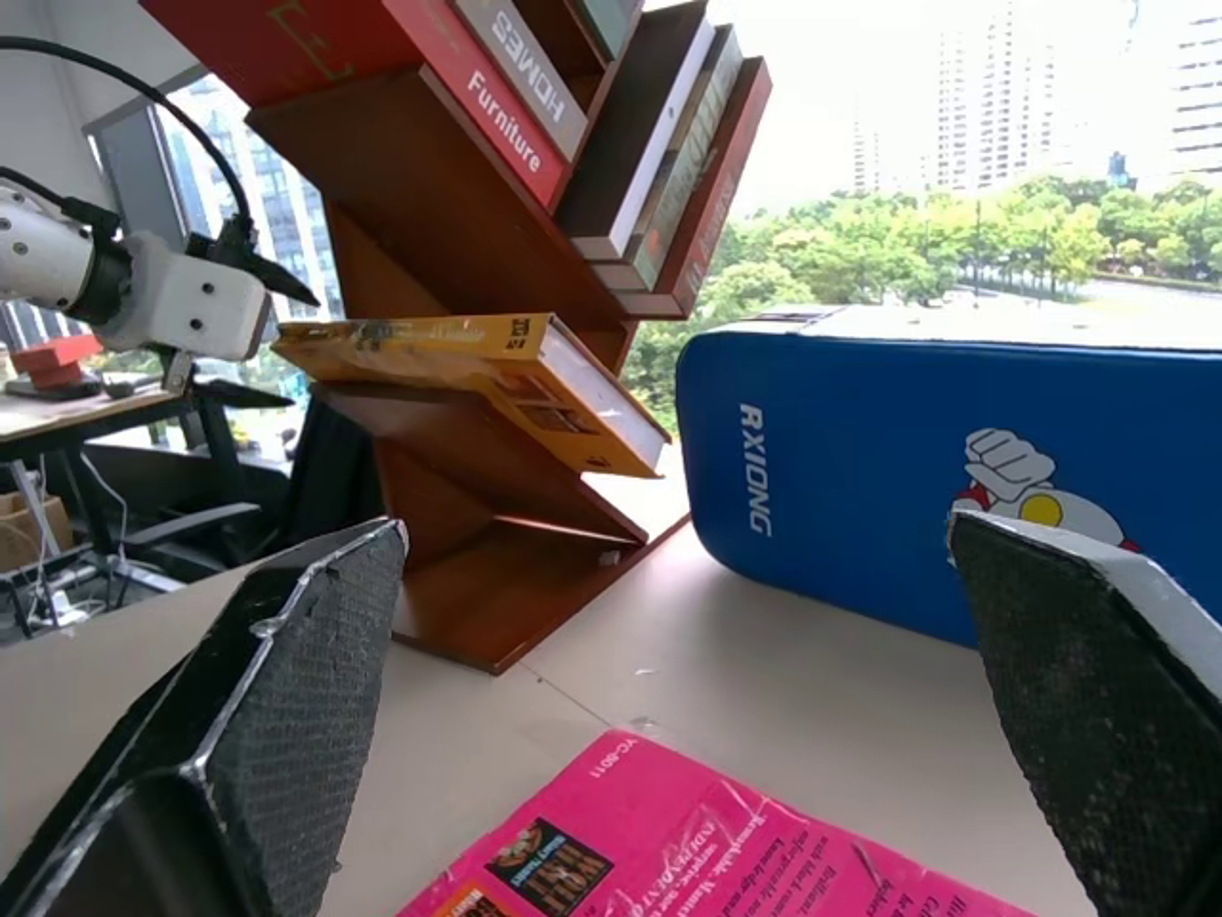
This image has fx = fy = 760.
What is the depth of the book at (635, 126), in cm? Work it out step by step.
Actual span: about 5.2 cm
Edge pixels: (602, 112), (669, 140)
Span in the image = sqrt((669 - 602)^2 + (140 - 112)^2) = 73 px
Distance = focal length * actual span / span in the image = 760 * 5.2 / 73 = 54.1 cm
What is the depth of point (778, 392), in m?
0.403
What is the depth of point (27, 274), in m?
0.352
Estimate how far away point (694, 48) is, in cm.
52.7
